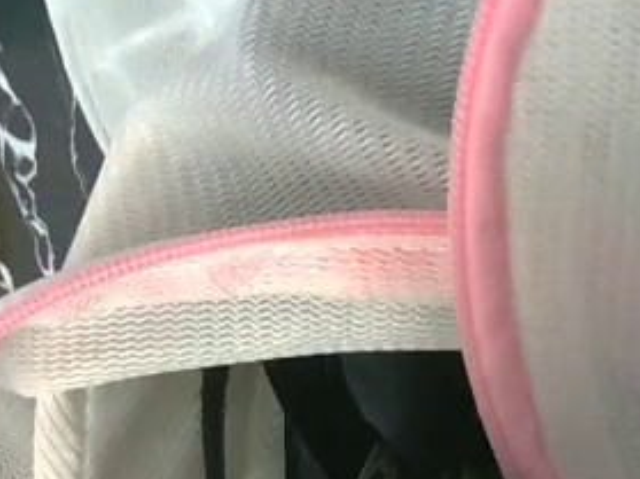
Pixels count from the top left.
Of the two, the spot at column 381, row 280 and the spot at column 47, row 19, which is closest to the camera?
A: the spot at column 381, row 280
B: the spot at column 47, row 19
A
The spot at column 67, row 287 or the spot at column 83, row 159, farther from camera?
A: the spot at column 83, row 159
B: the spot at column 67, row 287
A
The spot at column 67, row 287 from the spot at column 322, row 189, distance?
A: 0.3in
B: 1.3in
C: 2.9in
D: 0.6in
B
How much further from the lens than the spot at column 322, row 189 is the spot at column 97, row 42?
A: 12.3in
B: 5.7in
B
